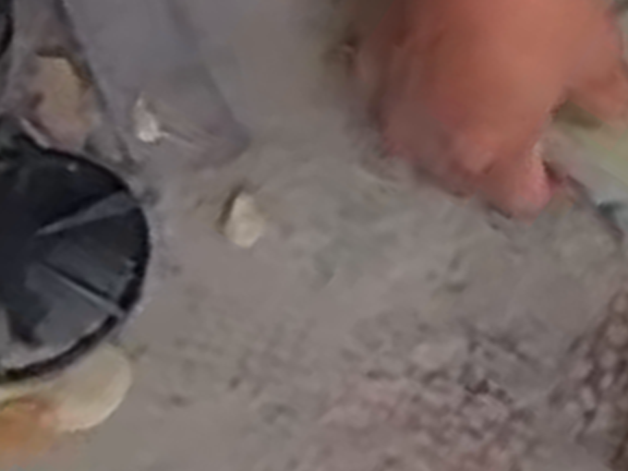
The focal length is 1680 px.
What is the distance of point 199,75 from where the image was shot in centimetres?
75.0

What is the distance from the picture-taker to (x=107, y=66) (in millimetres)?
750

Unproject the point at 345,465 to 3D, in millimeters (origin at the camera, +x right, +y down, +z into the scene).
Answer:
(13, 93, 677)

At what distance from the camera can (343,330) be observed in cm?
69.9

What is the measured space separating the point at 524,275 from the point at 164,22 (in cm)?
20.1

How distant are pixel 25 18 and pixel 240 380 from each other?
0.195 metres

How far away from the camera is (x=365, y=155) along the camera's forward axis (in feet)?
2.400

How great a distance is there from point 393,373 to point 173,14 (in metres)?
0.197

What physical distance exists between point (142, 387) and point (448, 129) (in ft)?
0.577

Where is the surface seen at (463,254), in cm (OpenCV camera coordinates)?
(6.4, 0.8, 71.0)

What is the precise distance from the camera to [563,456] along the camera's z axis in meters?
0.666

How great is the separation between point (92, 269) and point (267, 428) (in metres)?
0.097

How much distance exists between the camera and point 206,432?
2.266ft

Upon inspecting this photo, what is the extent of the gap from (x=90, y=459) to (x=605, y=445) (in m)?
0.209

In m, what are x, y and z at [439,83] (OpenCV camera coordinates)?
(0.046, -0.056, 0.615)

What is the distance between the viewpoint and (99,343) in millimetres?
694

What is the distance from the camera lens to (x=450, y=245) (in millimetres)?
712

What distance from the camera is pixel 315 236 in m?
0.719
